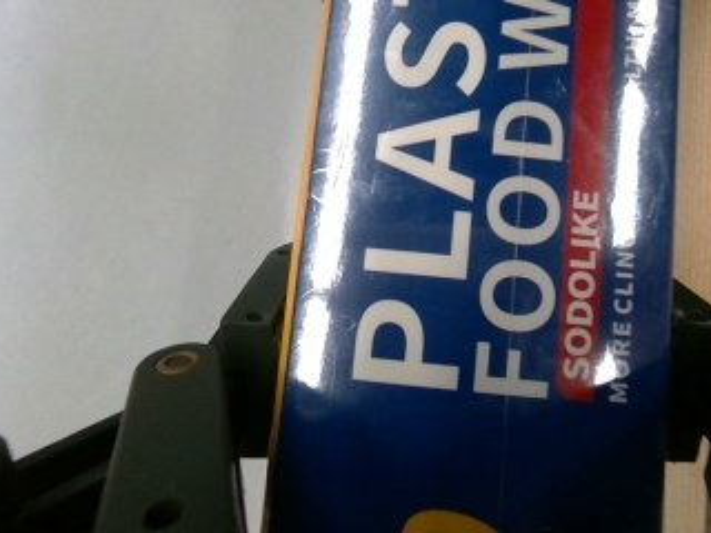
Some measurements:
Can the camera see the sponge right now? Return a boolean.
False
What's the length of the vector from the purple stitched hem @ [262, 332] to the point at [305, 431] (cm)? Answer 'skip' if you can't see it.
skip
